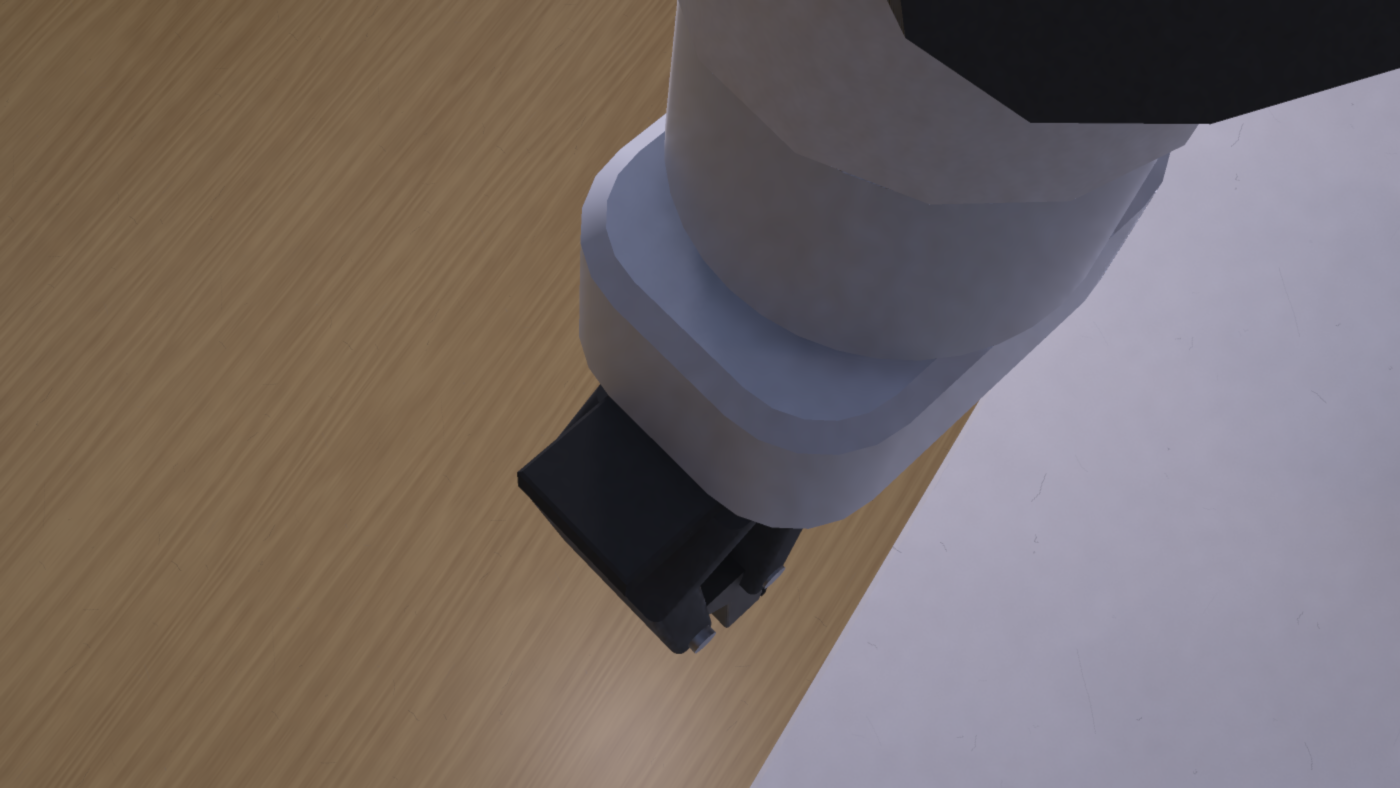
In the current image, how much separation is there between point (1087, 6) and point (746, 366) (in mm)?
96

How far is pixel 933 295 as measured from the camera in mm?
171

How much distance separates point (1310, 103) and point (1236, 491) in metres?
0.168

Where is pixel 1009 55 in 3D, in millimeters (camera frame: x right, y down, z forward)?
(18, -19, 97)

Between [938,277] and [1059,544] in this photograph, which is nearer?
[938,277]

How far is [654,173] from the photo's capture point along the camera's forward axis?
7.73 inches

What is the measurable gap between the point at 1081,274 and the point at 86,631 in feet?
3.755

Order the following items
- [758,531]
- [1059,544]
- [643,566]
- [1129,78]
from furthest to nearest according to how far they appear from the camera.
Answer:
[1059,544] > [758,531] > [643,566] > [1129,78]

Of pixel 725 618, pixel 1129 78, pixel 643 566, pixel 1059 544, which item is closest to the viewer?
pixel 1129 78

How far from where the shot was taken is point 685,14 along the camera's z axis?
6.12 inches

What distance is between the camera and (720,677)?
1.206 m

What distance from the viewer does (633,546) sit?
0.692ft

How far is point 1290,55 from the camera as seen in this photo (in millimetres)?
109

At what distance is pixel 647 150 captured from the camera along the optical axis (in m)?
0.198

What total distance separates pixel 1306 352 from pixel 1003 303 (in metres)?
0.474

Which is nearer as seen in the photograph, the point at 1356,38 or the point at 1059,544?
the point at 1356,38

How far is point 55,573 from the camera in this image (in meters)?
1.226

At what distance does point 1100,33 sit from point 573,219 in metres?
1.271

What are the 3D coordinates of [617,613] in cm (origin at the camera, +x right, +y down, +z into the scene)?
(-5.9, 15.8, 122.3)

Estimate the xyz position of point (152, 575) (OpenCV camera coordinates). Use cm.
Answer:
(-39.5, 13.1, 122.7)

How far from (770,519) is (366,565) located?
41.80 inches

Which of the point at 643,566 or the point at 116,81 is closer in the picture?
the point at 643,566

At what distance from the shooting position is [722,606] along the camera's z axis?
0.879 ft
